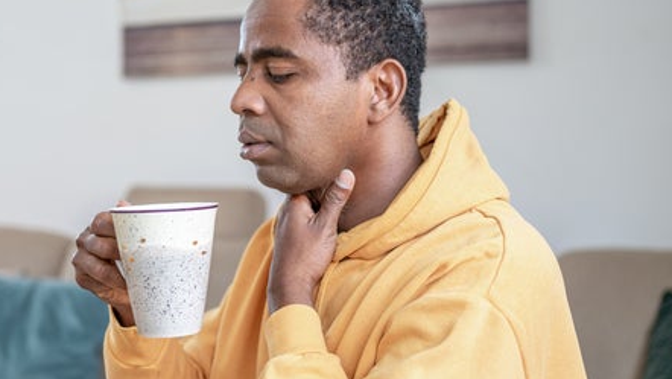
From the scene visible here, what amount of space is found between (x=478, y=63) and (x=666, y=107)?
0.51m

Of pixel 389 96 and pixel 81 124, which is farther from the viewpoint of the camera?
pixel 81 124

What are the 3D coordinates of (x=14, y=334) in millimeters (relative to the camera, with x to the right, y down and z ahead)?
(-817, 367, 2517)

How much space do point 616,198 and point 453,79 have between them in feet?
1.80

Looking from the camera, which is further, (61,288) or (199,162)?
(199,162)

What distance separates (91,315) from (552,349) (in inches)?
68.1

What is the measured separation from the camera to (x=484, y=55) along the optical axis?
2.76 metres

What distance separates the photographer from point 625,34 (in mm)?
2624

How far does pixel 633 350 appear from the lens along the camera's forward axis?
2083 mm

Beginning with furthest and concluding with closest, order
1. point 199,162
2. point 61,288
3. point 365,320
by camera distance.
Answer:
point 199,162, point 61,288, point 365,320

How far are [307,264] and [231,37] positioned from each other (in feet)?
7.08

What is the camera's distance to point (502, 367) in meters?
0.88

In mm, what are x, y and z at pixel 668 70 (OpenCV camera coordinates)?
(851, -304, 2576)

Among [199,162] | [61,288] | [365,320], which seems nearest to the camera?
[365,320]

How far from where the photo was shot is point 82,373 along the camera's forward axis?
2.46m

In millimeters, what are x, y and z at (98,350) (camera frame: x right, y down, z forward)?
(-591, 400, 2467)

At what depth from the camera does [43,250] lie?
2965 millimetres

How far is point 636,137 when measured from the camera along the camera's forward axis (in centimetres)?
262

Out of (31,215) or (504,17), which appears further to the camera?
(31,215)

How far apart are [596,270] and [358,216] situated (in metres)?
1.24

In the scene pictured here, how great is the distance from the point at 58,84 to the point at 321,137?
2.51 m

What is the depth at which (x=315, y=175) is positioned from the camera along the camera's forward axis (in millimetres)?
1074

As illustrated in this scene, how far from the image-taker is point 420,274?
3.23ft
